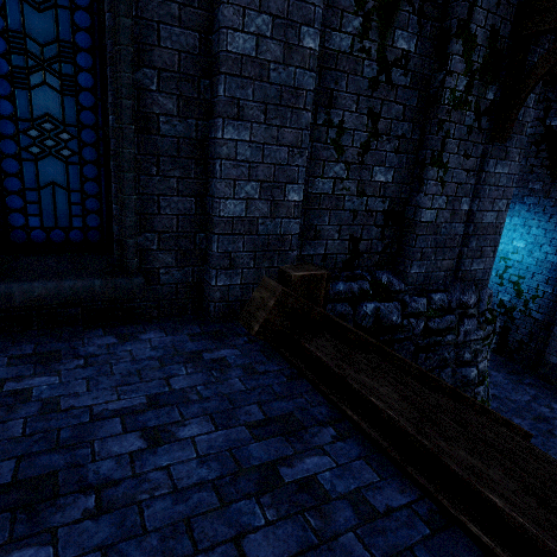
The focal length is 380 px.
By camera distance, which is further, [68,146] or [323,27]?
[323,27]

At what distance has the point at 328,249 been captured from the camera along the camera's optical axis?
16.4ft

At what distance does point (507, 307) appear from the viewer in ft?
35.9

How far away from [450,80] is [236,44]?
284 cm

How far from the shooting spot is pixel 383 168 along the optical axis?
199 inches

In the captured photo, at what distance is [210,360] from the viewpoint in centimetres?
338

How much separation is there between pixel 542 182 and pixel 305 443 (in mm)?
10649

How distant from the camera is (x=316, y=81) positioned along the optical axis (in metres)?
4.26

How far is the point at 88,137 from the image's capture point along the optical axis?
376cm

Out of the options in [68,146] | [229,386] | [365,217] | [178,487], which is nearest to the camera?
[178,487]

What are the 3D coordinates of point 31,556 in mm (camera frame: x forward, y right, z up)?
(1609, -1076, -1207)

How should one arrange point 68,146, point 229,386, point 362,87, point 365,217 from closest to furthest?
point 229,386 < point 68,146 < point 362,87 < point 365,217

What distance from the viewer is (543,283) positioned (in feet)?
33.1

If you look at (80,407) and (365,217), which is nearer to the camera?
(80,407)

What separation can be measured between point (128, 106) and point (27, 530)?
9.94 feet

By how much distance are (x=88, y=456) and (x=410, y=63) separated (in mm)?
5275

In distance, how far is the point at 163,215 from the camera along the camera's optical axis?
12.7 feet

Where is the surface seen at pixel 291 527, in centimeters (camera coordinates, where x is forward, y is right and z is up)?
(187, 6, -124)

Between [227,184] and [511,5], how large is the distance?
4.37m

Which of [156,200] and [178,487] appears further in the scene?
[156,200]

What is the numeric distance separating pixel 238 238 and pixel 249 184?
22.3 inches

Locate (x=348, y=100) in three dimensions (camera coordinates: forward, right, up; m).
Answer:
(4.52, 0.81, 2.09)

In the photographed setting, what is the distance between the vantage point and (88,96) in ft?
12.0
